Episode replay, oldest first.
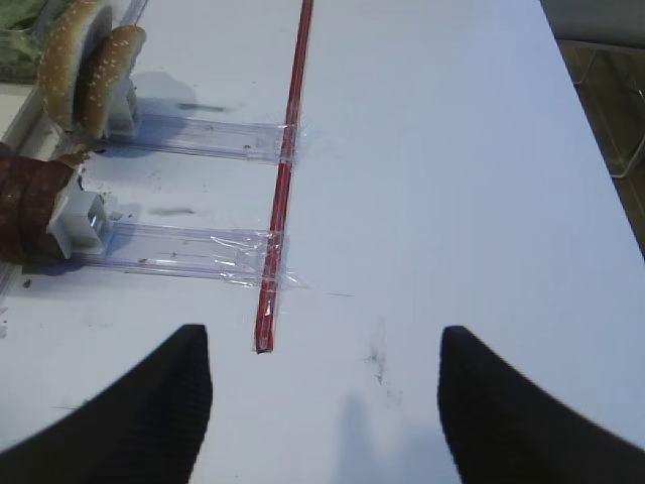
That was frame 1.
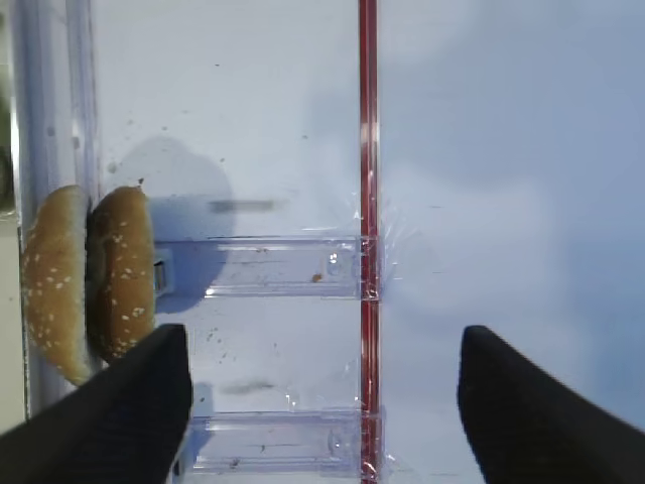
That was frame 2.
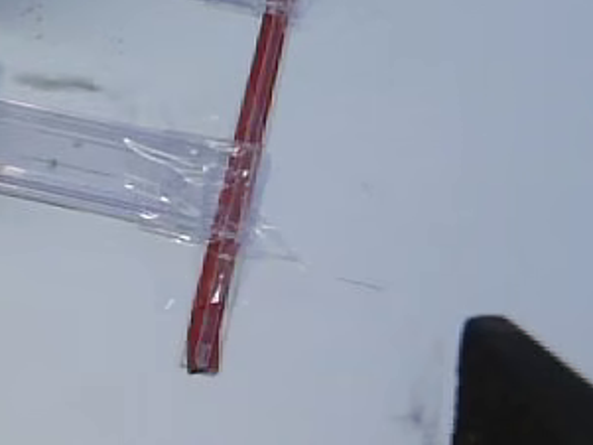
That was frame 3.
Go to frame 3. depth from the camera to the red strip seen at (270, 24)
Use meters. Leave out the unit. 0.379
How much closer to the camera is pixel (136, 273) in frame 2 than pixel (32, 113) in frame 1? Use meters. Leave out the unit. 0.161
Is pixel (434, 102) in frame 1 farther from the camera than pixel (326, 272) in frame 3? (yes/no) Yes.
